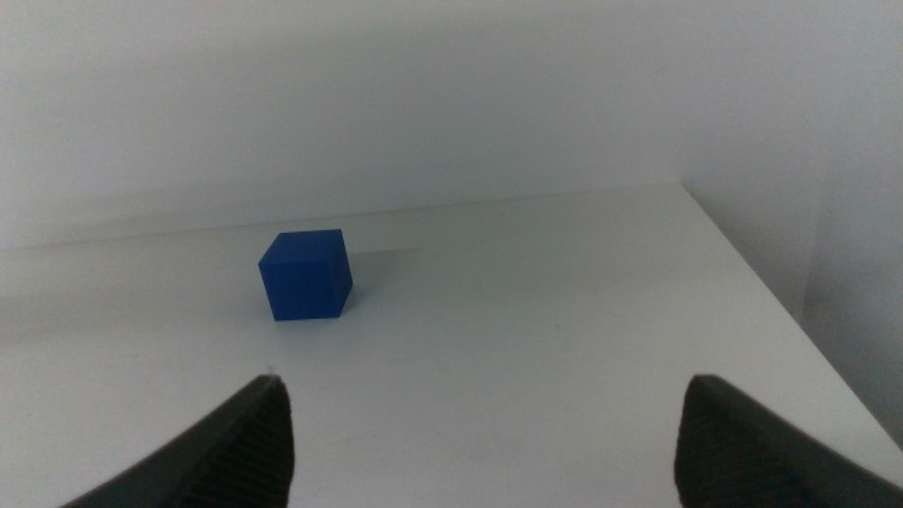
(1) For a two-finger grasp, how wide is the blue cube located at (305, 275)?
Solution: About 7.0 centimeters.
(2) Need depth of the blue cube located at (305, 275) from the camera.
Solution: About 46.7 centimeters.
